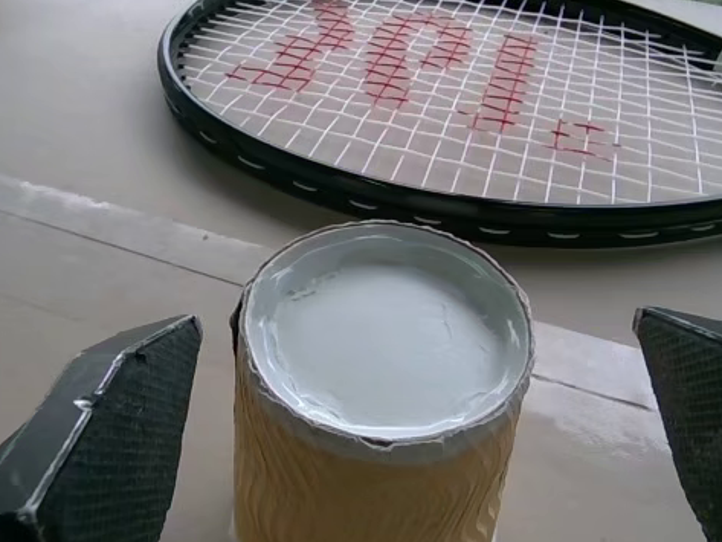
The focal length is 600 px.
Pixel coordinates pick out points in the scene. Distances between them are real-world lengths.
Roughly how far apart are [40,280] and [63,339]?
30 mm

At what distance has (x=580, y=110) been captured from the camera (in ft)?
0.933

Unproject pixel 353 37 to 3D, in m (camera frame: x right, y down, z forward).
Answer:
(-0.004, -0.126, 0.322)

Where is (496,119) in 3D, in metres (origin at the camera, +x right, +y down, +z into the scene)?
(0.062, -0.069, 0.274)

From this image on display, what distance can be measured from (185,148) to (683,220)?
0.200 metres

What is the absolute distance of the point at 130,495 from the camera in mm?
73

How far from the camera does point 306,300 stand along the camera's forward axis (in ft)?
0.344

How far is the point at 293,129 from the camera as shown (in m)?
0.260

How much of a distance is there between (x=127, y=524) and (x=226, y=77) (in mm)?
247

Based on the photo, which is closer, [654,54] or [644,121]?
[644,121]

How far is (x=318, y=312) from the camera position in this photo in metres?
0.103

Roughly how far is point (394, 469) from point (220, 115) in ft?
0.692

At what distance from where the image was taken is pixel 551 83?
302 mm

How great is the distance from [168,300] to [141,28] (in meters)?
0.203

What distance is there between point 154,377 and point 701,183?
247 mm

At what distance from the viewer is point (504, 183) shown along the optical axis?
0.243m

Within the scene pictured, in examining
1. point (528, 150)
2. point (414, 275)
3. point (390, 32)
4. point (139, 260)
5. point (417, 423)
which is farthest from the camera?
point (390, 32)

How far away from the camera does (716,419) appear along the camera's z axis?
3.08 inches

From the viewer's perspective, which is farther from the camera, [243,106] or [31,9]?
[31,9]

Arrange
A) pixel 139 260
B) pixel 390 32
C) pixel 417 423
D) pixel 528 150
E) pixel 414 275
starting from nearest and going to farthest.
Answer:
pixel 417 423, pixel 414 275, pixel 139 260, pixel 528 150, pixel 390 32

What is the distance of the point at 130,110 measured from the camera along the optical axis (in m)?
0.273

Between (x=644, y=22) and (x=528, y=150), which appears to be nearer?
(x=528, y=150)

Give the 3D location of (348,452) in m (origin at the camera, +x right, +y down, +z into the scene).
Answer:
(-0.002, 0.027, 0.088)
